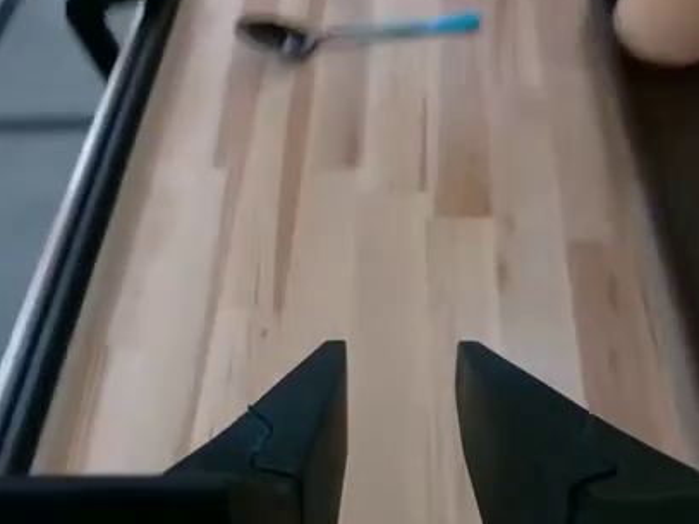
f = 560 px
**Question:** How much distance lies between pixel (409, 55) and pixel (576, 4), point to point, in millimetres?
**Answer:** 148mm

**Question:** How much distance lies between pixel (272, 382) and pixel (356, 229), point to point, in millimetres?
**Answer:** 117mm

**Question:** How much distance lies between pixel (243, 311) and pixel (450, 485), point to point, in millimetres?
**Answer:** 165mm

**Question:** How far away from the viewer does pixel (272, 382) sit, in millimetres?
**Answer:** 333mm

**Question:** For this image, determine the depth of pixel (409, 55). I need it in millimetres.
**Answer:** 461mm

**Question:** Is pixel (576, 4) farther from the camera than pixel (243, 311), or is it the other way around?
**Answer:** pixel (576, 4)

